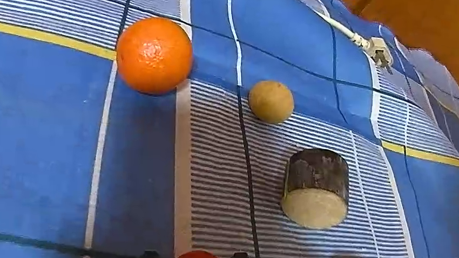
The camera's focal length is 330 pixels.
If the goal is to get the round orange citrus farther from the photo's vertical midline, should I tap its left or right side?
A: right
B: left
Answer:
A
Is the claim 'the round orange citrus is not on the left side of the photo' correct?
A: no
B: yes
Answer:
A
